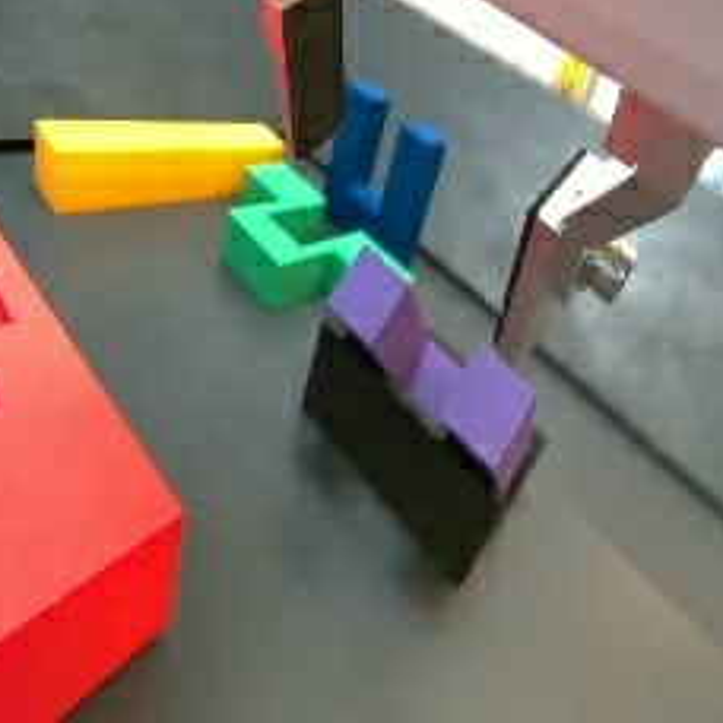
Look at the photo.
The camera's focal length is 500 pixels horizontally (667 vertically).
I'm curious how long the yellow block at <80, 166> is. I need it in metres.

0.159

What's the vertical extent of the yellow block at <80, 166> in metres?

0.037

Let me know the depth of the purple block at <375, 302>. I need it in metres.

0.238

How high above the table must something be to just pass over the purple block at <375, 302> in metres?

0.089

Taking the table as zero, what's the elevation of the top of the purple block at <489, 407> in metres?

0.091

